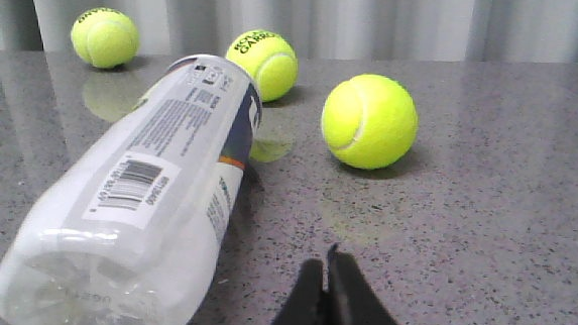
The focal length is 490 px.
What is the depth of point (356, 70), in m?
0.585
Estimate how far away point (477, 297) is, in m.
0.224
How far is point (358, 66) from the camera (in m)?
0.599
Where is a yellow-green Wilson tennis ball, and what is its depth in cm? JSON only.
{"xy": [258, 50], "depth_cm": 41.6}
